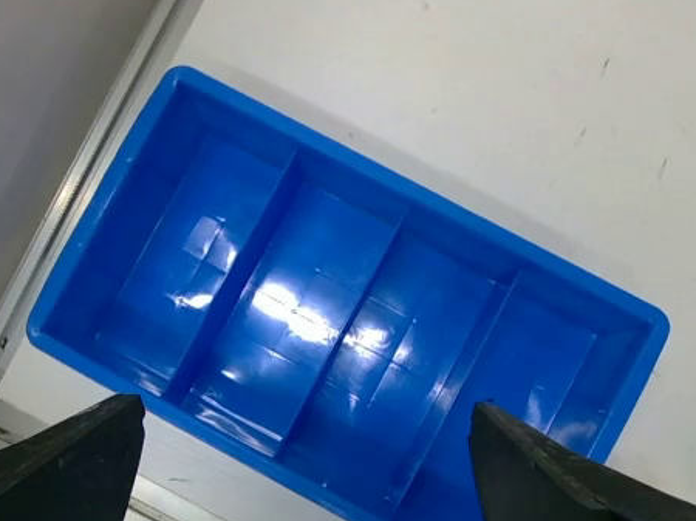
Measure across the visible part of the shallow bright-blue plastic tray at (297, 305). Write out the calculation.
Real span ≈ 19.5 cm
Edges: (268, 475), (424, 189)
Apparent span = √((424 − 268)² + (475 − 189)²) = 326 px
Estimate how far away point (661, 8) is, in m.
0.454
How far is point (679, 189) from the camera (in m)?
0.445
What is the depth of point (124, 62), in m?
0.495
